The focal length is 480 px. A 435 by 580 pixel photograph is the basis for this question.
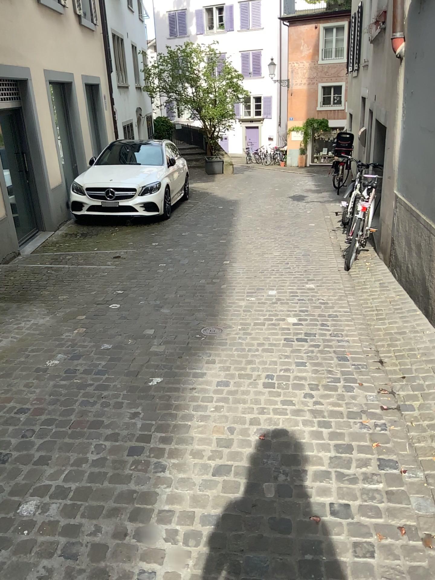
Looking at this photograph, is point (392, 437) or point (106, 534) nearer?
point (106, 534)

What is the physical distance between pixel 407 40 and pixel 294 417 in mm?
3513

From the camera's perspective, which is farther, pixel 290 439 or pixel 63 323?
pixel 63 323

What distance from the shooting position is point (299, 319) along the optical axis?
13.3 ft

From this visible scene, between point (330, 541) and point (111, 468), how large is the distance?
105 centimetres

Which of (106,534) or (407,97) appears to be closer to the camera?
(106,534)

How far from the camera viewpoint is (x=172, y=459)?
2363 mm

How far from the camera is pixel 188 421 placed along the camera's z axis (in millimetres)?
2672

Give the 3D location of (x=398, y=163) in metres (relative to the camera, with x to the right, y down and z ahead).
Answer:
(1.77, -1.17, 4.70)

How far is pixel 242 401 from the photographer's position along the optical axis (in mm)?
2863

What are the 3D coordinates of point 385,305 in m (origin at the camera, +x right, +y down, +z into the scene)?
(1.46, 0.19, 4.19)

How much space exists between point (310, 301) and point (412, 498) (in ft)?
8.10

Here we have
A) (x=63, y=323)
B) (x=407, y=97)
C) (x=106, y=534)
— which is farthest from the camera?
(x=407, y=97)

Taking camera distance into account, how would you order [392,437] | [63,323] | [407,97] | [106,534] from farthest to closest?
1. [407,97]
2. [63,323]
3. [392,437]
4. [106,534]

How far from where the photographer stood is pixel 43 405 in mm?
2867

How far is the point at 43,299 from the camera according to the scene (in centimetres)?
472

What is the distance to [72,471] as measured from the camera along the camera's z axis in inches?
90.6

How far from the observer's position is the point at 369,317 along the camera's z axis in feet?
13.1

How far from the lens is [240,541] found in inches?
74.9

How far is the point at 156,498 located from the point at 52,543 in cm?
45

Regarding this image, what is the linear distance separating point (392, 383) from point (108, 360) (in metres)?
1.90

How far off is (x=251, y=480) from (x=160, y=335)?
1.79m

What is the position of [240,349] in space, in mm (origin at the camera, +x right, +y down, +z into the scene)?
(174, 481, 3551)
